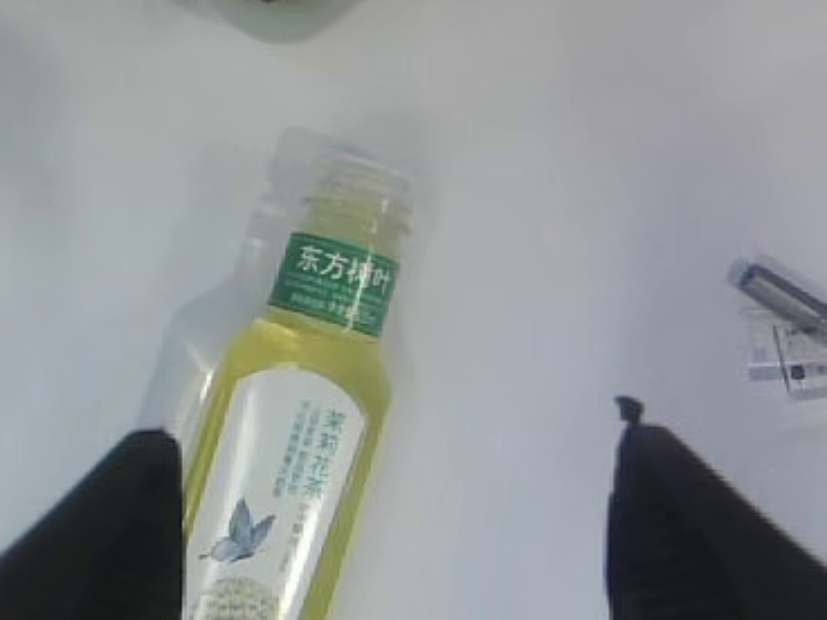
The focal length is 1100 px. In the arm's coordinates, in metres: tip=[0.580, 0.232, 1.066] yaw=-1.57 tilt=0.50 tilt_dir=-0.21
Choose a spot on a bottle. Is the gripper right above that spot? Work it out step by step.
Bottle: pixel (295, 416)
Spot straight below the gripper: (305, 400)
Error right in the image ~ -0.003 m
Error up in the image ~ -0.004 m
Image right, in the arm's axes = (cos(yaw), sin(yaw)) = (cos(-1.57), sin(-1.57)) = (0.001, -1.000)
Image up, in the arm's axes = (-sin(yaw), cos(yaw)) = (1.000, 0.001)
Move = error right * image right + error up * image up = -0.003 * (0.001, -1.000) + (-0.004) * (1.000, 0.001) = (-0.004, 0.003) m
New position = tip + move = (0.580, 0.232) + (-0.004, 0.003) = (0.576, 0.235) m
Distance to move = sqrt((-0.004)**2 + 0.003**2) = 0.005 m
Lined up (within 0.02 m)? 0.005 < 0.02, so yes
